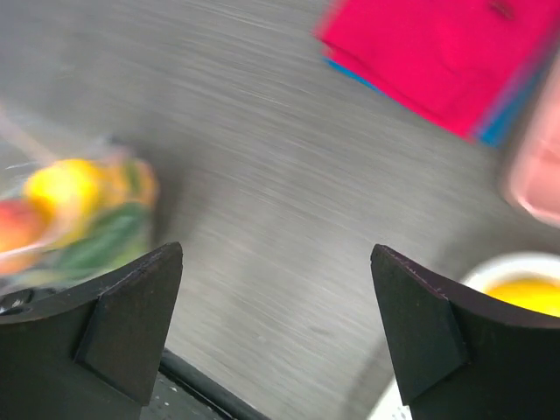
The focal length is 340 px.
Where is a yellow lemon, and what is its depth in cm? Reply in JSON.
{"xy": [66, 188], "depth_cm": 32.4}
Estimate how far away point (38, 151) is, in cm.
59.5
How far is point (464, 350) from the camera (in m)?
0.07
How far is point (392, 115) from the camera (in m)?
0.41
